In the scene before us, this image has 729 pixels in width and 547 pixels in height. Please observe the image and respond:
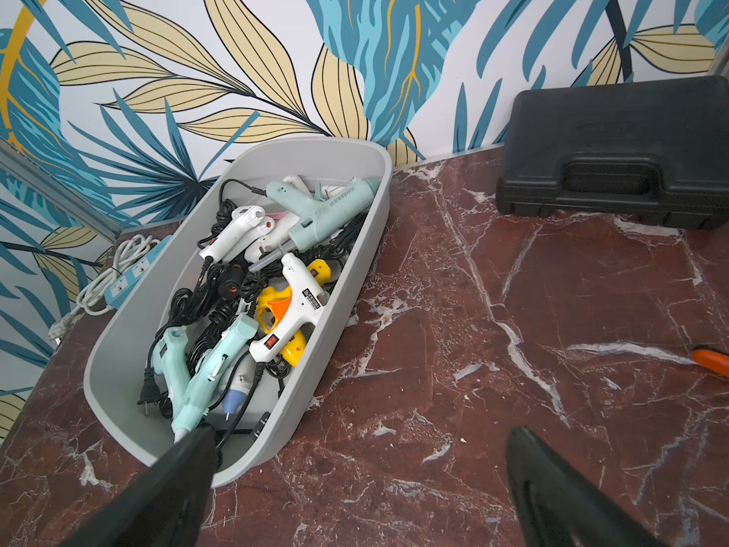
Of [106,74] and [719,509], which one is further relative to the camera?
[106,74]

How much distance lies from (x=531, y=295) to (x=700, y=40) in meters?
0.406

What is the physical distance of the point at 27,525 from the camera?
41.2 centimetres

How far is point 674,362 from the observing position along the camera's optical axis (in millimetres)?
306

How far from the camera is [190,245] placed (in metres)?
0.517

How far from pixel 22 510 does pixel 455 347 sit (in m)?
0.638

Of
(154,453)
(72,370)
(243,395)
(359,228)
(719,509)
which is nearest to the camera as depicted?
(719,509)

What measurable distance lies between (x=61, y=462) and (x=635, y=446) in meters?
0.723

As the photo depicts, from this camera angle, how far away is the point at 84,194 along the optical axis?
0.683 m

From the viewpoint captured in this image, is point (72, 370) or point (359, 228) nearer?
point (359, 228)

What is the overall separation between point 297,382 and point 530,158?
1.246 feet

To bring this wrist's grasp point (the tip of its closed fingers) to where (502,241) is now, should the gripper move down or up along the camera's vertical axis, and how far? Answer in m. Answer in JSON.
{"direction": "up", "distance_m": 0.091}

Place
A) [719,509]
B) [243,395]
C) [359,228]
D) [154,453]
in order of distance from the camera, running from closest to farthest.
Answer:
[719,509] < [154,453] < [243,395] < [359,228]

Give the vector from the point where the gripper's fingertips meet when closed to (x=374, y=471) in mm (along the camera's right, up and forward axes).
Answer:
(12, -146, 232)

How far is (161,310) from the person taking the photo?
49.0cm

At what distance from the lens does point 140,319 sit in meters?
0.463

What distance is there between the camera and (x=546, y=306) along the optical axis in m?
0.365

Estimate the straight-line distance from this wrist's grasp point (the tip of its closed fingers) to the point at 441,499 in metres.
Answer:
0.268

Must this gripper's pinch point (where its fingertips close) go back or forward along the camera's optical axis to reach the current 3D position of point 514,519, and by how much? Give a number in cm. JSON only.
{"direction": "forward", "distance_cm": 18.5}

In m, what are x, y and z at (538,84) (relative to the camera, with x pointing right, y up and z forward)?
(0.265, 0.269, 0.471)

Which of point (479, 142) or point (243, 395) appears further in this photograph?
point (479, 142)

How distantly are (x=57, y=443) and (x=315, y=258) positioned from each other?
48.5 centimetres

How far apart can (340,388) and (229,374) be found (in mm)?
141

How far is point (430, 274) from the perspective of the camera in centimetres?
43.0

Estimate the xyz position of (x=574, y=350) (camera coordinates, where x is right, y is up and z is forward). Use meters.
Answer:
(0.224, -0.076, 0.335)

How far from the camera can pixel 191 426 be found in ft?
1.098

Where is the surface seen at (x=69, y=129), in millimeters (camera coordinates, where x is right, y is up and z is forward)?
(-552, 250, 557)
